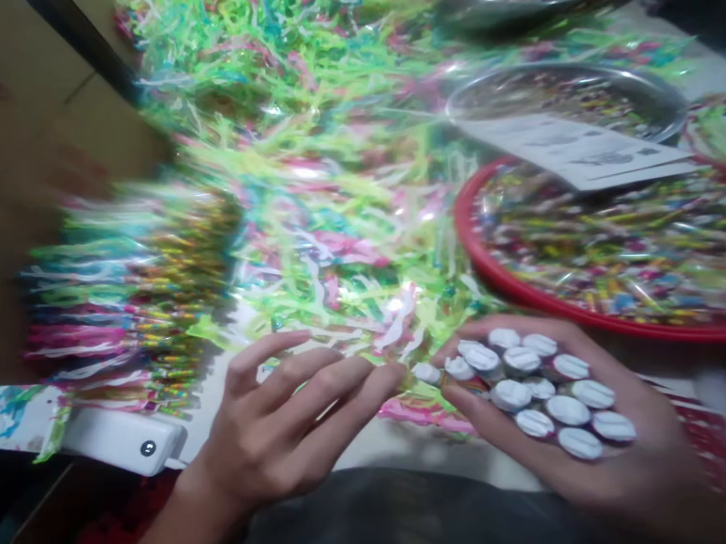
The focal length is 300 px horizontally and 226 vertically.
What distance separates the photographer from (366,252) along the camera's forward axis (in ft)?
1.35

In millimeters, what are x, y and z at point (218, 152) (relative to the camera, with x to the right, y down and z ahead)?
(-308, -339, 573)

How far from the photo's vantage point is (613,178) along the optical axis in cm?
39.9

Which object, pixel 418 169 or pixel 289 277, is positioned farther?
pixel 418 169

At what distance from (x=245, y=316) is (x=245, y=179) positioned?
365mm

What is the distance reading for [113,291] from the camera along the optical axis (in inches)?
14.07

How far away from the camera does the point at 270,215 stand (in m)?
0.50

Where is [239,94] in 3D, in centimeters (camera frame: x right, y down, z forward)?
(-27.0, -52.1, 59.0)

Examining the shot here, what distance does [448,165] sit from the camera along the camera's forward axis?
1.701 ft

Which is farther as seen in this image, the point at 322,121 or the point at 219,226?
the point at 322,121

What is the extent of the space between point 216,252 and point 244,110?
1.577 feet

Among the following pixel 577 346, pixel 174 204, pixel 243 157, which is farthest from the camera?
pixel 243 157

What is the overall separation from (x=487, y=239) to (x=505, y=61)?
0.61 m

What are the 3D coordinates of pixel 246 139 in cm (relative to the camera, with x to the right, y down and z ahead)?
(-26.7, -40.7, 62.7)

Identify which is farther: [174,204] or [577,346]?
[174,204]

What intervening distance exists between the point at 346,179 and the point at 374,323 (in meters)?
0.35

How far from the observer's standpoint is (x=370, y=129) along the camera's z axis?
53.5cm

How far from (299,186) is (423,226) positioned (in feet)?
0.89

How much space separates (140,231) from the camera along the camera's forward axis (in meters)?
0.38

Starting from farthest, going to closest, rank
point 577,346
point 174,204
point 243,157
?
point 243,157 → point 174,204 → point 577,346

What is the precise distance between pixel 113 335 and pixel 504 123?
72.9cm

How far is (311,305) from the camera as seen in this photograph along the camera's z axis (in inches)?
16.52

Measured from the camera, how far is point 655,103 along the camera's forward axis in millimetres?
545
